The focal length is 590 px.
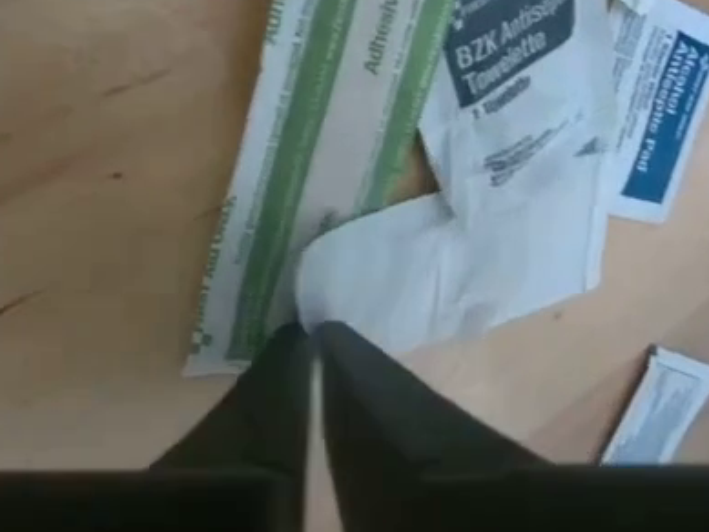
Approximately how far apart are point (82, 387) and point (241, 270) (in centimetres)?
3.1

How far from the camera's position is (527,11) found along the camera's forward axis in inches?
4.53

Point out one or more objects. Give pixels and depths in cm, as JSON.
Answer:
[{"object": "white BZK antiseptic towelette packet", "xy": [513, 188], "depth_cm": 12.8}, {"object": "long green-striped adhesive bandage strip", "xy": [319, 115], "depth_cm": 9.5}]

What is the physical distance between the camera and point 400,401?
75 mm

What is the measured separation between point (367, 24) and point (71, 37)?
46 millimetres

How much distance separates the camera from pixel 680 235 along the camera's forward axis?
0.592 feet

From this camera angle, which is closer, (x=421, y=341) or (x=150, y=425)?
(x=150, y=425)

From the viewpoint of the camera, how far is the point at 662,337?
194 mm

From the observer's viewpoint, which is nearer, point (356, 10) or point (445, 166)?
point (356, 10)

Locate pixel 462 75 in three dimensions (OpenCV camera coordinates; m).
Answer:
(0.019, -0.035, 0.110)

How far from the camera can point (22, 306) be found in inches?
3.04

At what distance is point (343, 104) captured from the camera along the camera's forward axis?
9.7cm

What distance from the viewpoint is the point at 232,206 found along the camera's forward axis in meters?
0.091

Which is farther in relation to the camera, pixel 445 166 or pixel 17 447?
pixel 445 166

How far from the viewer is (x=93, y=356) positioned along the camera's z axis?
0.282 feet

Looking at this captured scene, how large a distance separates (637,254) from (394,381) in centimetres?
11.5

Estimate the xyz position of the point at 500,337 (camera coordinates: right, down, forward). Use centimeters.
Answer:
(3.3, 1.7, 14.6)

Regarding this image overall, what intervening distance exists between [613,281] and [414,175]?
0.081 metres
